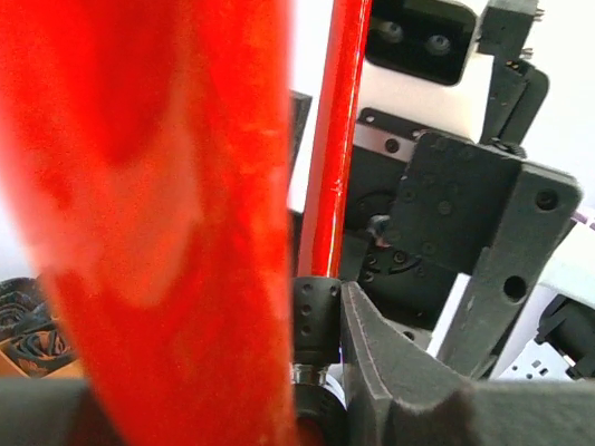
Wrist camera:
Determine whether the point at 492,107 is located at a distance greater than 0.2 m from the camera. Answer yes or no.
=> yes
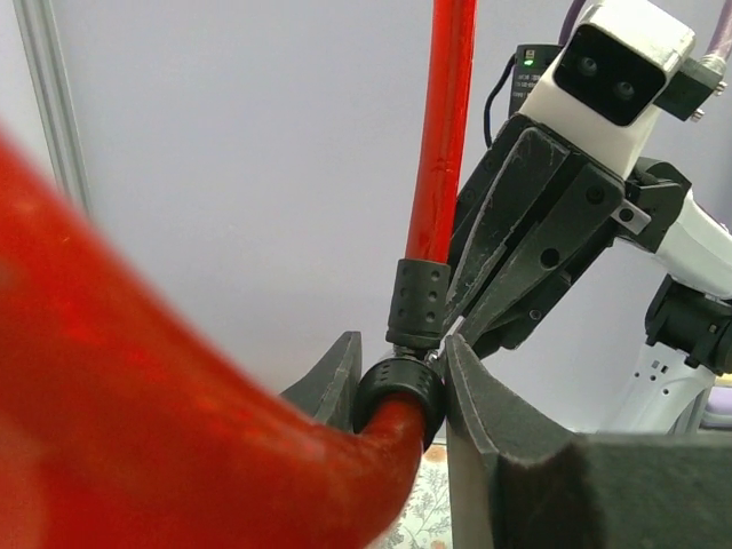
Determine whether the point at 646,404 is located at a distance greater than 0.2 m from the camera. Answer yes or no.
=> yes
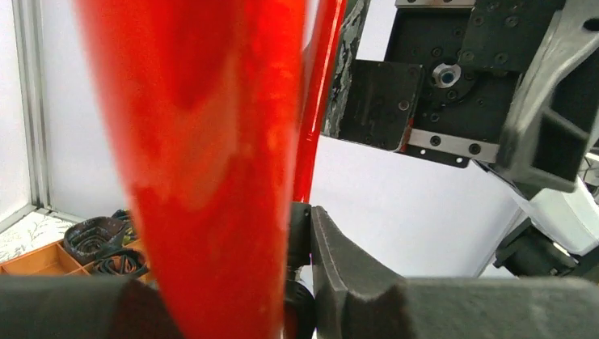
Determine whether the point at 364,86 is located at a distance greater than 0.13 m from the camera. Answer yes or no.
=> yes
